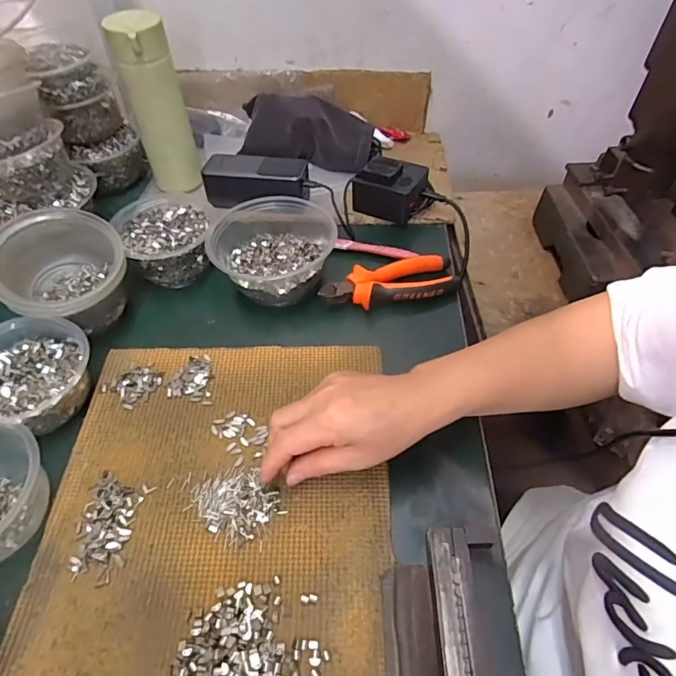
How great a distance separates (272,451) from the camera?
342 mm

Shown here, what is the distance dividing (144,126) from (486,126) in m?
0.487

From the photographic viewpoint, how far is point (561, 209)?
21.13 inches

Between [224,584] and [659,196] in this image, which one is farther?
[659,196]

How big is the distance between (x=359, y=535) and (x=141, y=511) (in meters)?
0.171

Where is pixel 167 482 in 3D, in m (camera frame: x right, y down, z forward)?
(-0.139, 0.118, 0.374)

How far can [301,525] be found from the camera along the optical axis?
34.6 cm

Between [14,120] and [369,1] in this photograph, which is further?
[369,1]

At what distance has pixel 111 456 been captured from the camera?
388 millimetres

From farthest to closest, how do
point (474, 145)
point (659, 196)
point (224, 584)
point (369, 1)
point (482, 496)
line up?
point (474, 145)
point (369, 1)
point (659, 196)
point (482, 496)
point (224, 584)

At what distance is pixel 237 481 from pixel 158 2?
0.642 m

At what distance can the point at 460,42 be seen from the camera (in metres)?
0.638

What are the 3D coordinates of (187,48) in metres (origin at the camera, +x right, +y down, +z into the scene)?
(-0.217, -0.417, 0.686)

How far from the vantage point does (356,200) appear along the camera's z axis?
596mm

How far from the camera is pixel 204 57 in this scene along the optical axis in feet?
2.276

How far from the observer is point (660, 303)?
0.320 m

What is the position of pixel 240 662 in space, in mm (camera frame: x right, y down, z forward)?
(-62, 206, 286)

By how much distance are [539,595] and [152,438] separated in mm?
343

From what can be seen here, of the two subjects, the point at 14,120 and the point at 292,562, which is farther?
the point at 14,120

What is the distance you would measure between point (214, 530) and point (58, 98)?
1.725 ft

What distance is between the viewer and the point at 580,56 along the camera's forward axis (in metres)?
0.633

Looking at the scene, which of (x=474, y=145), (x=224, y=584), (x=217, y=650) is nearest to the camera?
(x=217, y=650)

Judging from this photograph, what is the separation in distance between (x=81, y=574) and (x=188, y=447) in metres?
0.116
